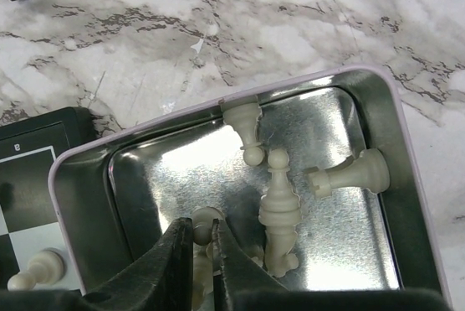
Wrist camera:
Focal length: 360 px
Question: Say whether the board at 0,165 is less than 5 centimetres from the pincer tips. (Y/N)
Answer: N

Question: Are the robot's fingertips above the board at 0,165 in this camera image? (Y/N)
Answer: N

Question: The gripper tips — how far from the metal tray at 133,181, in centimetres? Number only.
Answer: 4.2

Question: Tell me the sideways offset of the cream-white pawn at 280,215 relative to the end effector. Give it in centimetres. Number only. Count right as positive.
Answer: +3.1

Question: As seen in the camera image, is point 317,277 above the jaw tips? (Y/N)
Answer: N

